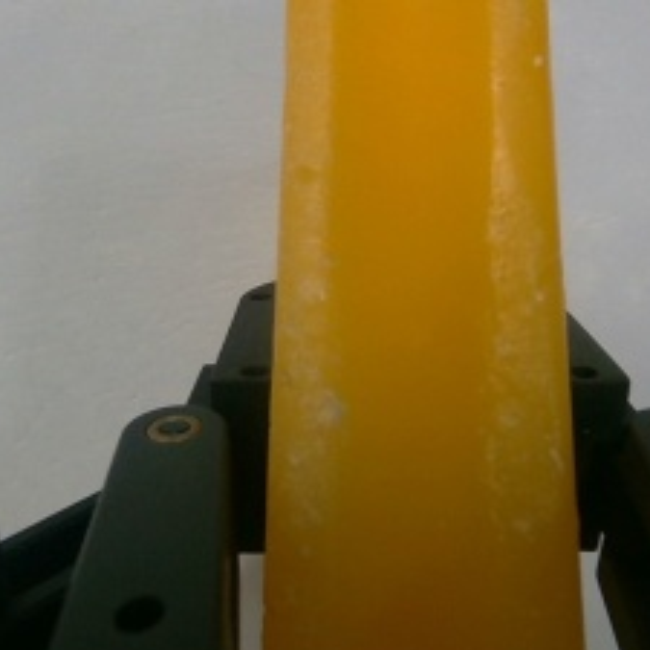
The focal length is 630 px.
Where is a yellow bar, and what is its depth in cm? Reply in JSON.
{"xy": [423, 515], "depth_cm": 6.9}
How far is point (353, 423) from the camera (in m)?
0.073
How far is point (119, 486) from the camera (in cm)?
6.7
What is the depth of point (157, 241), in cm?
13.0
